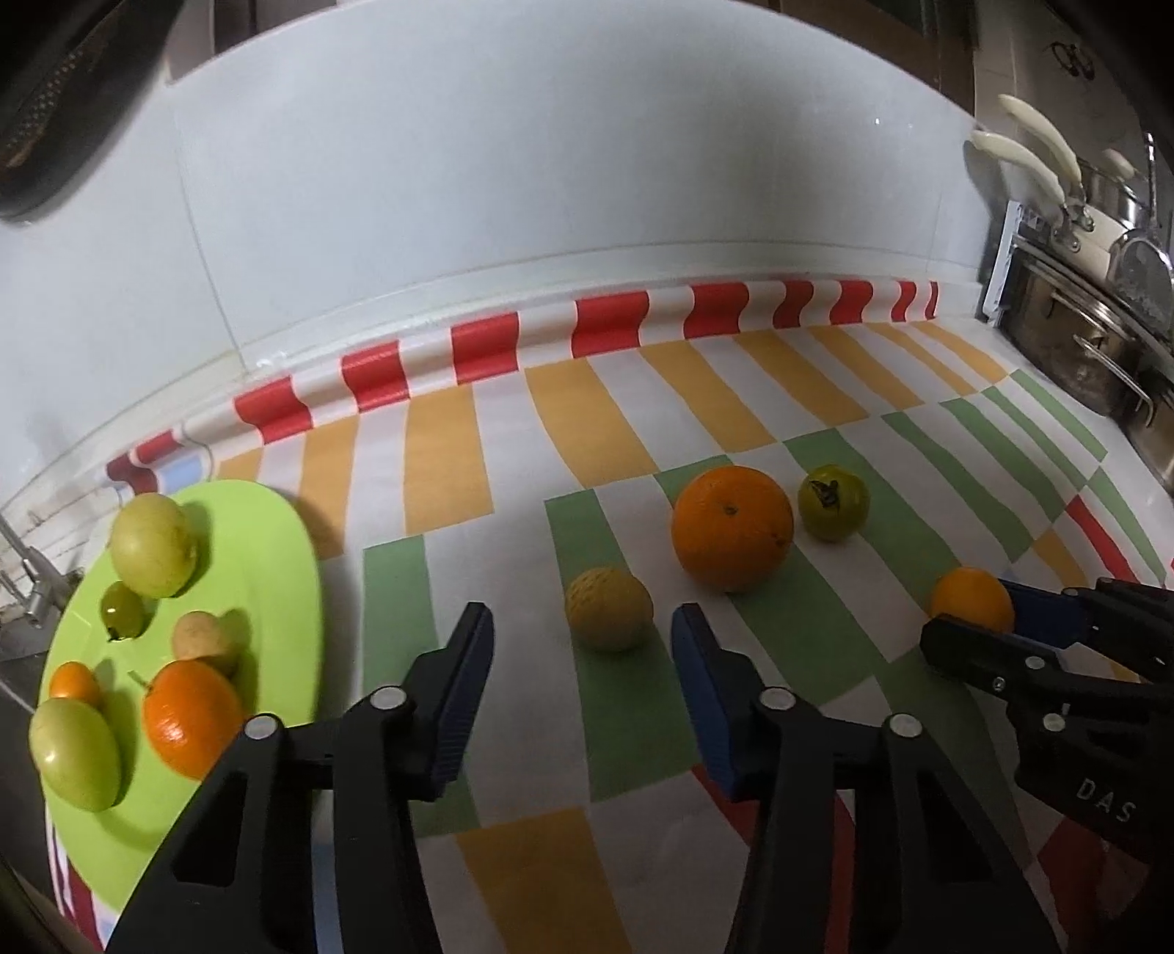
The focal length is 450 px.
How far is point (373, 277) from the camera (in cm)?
21.4
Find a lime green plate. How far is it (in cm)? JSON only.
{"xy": [293, 588], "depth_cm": 13.8}
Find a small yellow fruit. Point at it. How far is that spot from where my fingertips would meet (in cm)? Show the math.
Where the fingertips would meet: at (581, 616), depth ≈ 13.1 cm
Small yellow fruit: at (608, 609), depth ≈ 12.7 cm
Ahead = object depth − fingertip depth = 12.7 − 13.1 = -0.4 cm
Right of the fingertips ≈ 0.8 cm
Down from the fingertips ≈ -0.3 cm
Straight-line distance = √(ahead² + right² + down²) = √((-0.4)² + 0.8² + (-0.3)²) = 0.9 cm
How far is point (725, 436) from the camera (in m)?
0.208
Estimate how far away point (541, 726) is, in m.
0.121
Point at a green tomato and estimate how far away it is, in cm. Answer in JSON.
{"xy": [833, 500], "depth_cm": 14.8}
